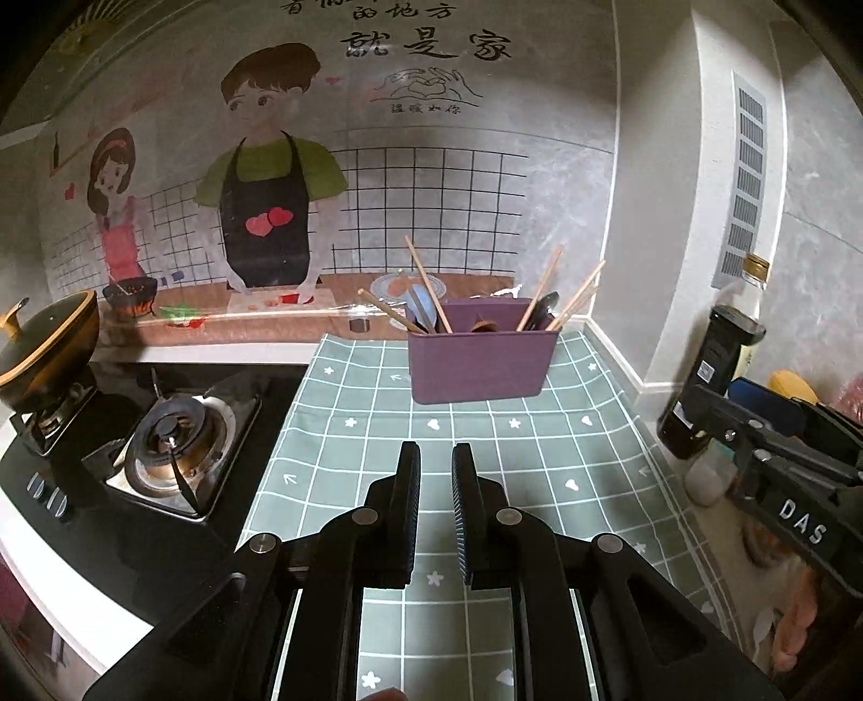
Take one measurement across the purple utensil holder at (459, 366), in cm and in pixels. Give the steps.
Real size ≈ 18.2 cm
Opposite edges: (409, 354), (555, 343)
Apparent size = √((555 − 409)² + (354 − 343)²) = 146 px
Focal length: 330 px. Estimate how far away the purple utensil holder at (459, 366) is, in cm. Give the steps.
Distance from the camera = focal length × real size ÷ apparent size = 330 × 18.2 ÷ 146 = 41.1 cm
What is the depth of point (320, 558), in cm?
6.1
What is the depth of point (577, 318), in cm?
53.9
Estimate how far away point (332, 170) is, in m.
0.405
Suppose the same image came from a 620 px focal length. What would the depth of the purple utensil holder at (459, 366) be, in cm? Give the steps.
Distance from the camera = focal length × real size ÷ apparent size = 620 × 18.2 ÷ 146 = 77.3 cm
